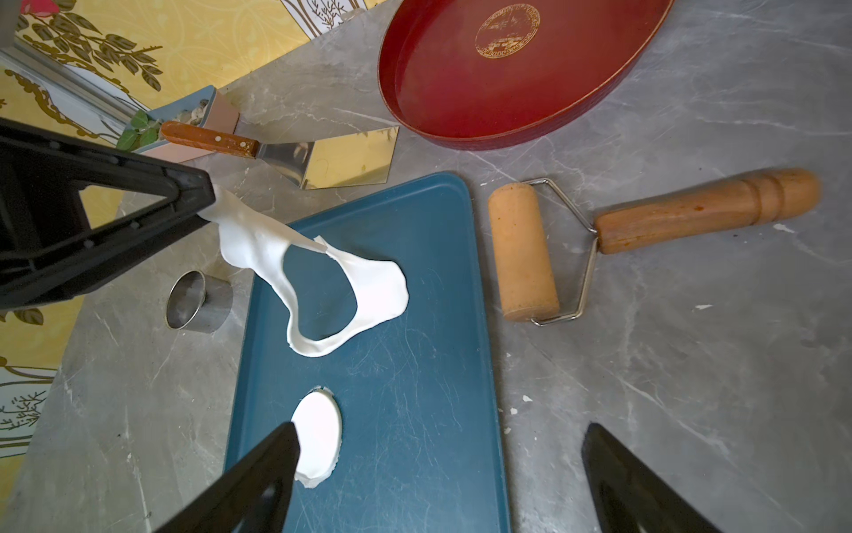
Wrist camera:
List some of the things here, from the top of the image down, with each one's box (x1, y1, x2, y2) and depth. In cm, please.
1. red round pan: [379, 0, 674, 150], 33.7 cm
2. rectangular planter box: [134, 85, 240, 163], 48.5 cm
3. metal spatula: [161, 121, 398, 189], 36.4 cm
4. wooden dough roller: [489, 168, 821, 325], 20.3 cm
5. blue tray: [225, 173, 510, 533], 24.6 cm
6. white dough circle: [291, 389, 342, 489], 27.0 cm

